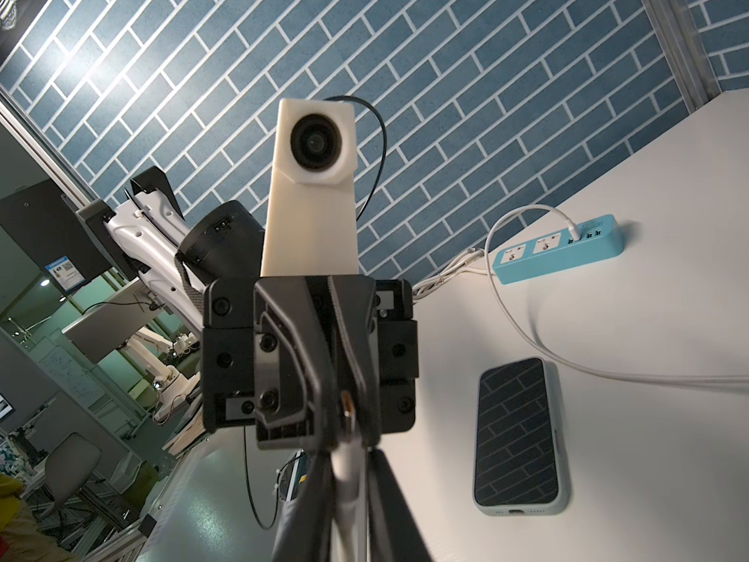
A straight line from the blue power strip @ x=552, y=252 to the phone @ x=521, y=469 would be 282 mm long.
Width-wise, the phone @ x=521, y=469 comes in at 71 mm.
The real-world length of the phone @ x=521, y=469 comes to approximately 142 mm.
